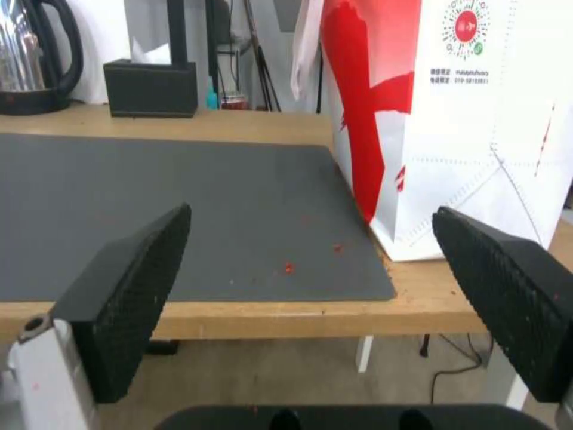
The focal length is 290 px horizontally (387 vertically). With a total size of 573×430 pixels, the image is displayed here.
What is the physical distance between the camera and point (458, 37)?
248 millimetres

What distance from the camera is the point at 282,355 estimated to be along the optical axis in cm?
124.7

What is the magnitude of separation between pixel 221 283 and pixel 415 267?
20.8cm

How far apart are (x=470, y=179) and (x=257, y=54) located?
7.976 ft

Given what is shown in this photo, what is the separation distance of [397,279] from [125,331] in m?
0.270

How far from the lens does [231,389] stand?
111.0cm

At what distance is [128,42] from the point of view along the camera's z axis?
760mm

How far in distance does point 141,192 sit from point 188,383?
857 mm

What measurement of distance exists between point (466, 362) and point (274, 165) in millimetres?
1300

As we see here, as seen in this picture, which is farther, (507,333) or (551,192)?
(551,192)

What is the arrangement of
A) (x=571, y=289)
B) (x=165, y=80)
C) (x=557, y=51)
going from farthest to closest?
(x=165, y=80), (x=557, y=51), (x=571, y=289)

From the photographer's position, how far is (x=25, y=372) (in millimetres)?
61

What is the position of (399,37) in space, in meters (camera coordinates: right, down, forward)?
(0.100, -0.119, 0.258)

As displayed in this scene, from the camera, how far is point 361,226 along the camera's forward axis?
0.376 metres

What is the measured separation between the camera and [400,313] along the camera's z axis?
0.260m

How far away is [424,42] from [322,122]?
555 mm

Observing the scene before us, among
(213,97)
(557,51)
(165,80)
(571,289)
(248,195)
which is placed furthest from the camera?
(213,97)

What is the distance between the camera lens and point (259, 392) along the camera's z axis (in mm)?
1112

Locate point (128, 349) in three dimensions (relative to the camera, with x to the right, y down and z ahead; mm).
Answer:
(-46, 29, 81)

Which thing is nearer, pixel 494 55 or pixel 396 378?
pixel 494 55

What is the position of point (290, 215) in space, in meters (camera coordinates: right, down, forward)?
(0.003, 0.003, 0.395)

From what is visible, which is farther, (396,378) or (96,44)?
(396,378)

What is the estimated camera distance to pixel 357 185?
34.8 centimetres
